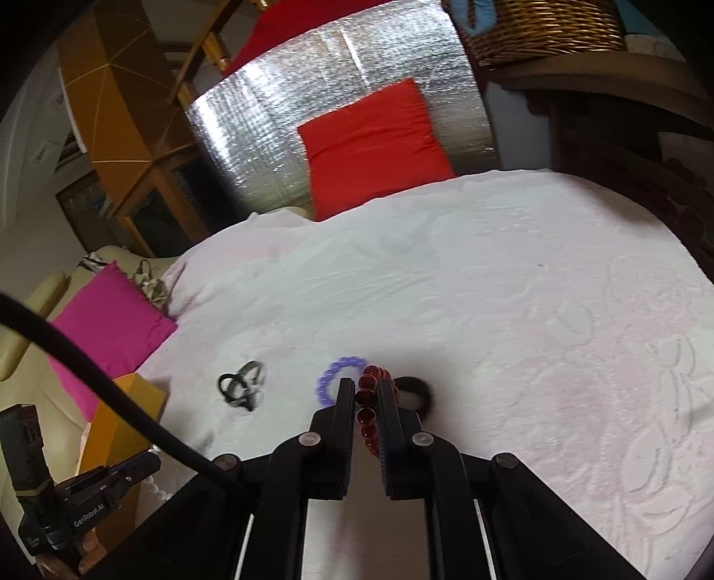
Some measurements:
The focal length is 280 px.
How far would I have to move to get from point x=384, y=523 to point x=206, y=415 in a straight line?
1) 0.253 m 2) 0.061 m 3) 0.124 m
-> 1) 0.253 m
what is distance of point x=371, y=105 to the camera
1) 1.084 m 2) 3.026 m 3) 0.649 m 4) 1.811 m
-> 3) 0.649 m
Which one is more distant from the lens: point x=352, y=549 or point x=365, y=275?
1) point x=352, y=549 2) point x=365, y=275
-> 2) point x=365, y=275
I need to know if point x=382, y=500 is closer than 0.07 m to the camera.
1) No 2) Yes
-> 1) No
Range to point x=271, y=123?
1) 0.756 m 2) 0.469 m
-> 1) 0.756 m
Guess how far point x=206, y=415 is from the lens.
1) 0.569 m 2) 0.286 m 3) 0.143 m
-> 2) 0.286 m
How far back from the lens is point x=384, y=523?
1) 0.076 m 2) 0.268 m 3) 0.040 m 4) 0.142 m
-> 4) 0.142 m
